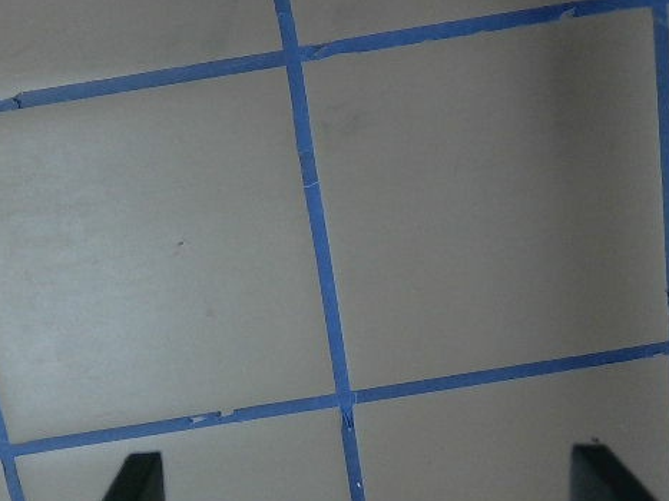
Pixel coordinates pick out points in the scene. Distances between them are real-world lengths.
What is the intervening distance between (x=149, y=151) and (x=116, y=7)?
0.301 ft

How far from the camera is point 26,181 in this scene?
1.419 ft

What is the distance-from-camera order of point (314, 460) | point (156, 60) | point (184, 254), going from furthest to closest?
point (314, 460), point (184, 254), point (156, 60)

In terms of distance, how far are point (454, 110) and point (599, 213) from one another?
123mm

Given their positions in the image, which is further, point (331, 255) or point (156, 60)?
point (331, 255)

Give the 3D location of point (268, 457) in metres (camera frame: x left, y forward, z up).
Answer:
(0.048, 0.489, -0.150)

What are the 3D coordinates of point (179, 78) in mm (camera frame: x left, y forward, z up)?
(100, 423, 111)

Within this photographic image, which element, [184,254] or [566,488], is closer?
[184,254]

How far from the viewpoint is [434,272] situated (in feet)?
1.518

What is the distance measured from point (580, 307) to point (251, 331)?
231 millimetres

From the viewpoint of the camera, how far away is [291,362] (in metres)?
0.473

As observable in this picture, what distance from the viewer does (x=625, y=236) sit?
0.464 m

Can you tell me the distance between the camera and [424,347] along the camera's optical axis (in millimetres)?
475

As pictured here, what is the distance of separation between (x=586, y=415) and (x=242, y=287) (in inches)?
10.47

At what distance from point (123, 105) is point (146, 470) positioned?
0.335 m

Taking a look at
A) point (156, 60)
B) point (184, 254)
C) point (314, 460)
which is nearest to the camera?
point (156, 60)

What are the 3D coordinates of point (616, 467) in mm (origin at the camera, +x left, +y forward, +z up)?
(-55, 135, -43)

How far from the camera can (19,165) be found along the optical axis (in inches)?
16.92

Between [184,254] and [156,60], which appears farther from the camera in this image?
[184,254]

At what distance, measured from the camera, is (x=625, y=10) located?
42.8 cm

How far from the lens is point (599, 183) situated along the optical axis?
45.4 cm

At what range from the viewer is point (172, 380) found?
471 millimetres

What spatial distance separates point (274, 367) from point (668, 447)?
29.7cm
